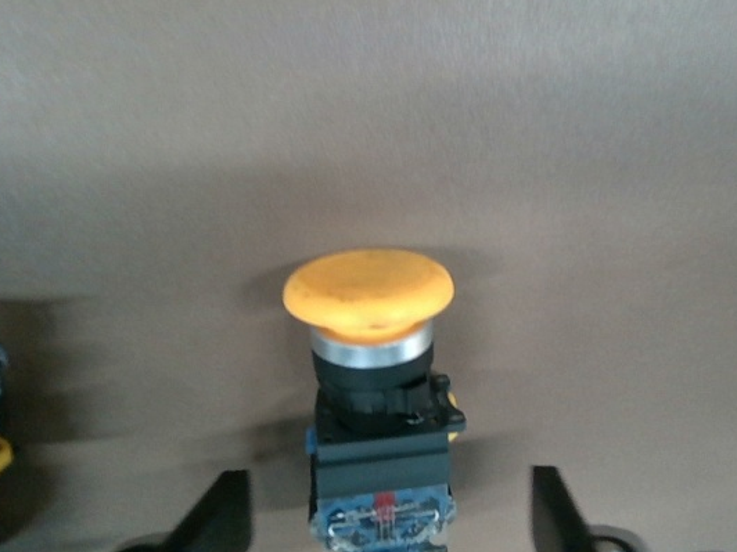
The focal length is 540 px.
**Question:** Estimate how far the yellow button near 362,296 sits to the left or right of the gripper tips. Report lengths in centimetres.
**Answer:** That's 0.3 cm left.

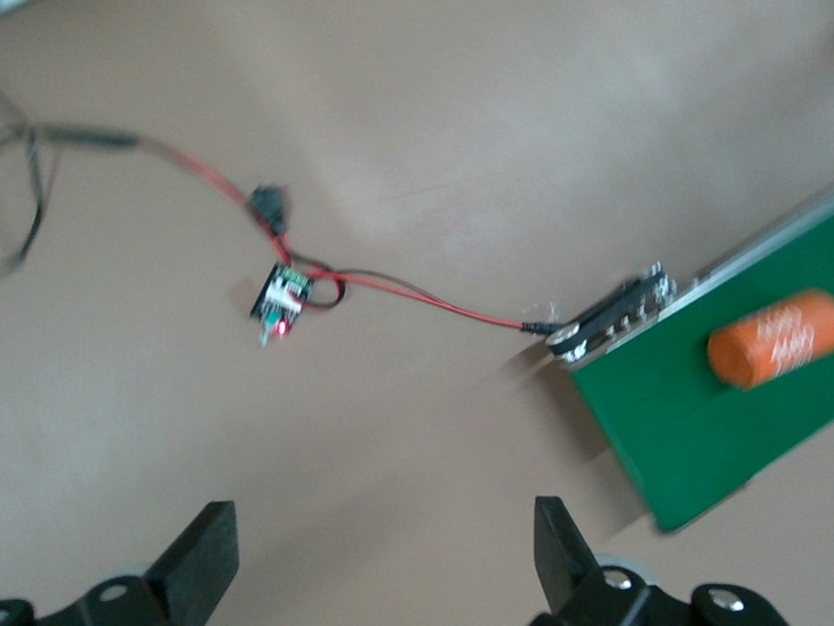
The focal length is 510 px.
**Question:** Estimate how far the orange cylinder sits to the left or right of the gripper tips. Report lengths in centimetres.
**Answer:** That's 28.6 cm right.

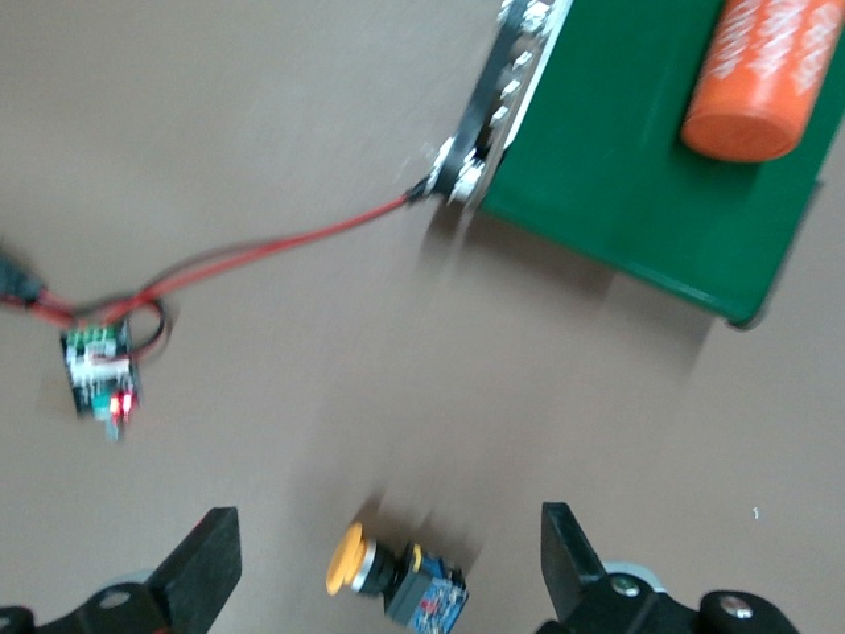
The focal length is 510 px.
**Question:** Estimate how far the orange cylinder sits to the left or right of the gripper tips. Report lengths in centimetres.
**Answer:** That's 16.1 cm right.

